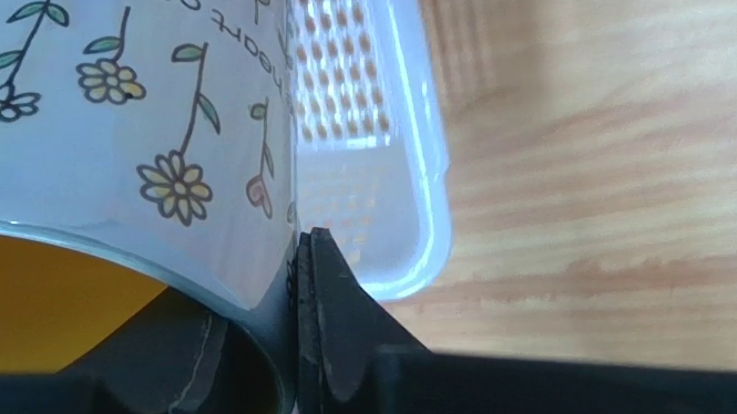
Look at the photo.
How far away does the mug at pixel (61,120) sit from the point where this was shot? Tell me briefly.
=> Roughly 9.2 centimeters from the viewpoint.
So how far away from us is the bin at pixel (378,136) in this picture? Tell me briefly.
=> 41.6 centimeters or so.
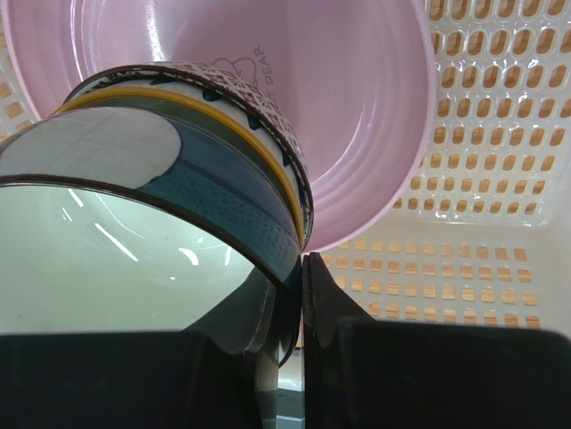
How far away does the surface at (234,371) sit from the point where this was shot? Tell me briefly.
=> Roughly 4.7 centimeters from the viewpoint.
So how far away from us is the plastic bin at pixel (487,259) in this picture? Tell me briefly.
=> 23.1 centimeters or so.
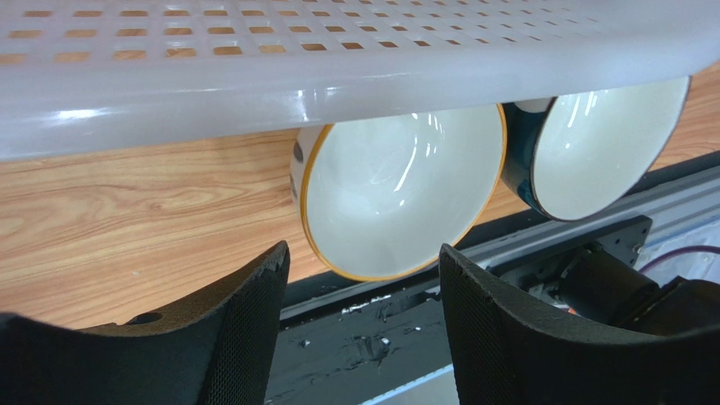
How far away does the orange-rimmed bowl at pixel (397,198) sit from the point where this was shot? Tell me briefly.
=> Roughly 20.5 centimeters from the viewpoint.
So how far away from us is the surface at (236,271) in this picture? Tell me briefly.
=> 10.9 centimeters or so.
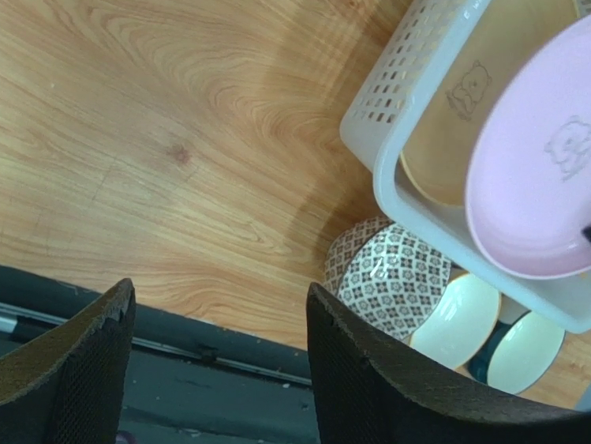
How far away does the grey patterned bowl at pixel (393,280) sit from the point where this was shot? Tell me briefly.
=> Roughly 41.8 centimeters from the viewpoint.
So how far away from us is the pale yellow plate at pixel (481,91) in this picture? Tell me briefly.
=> 47.0 centimeters or so.
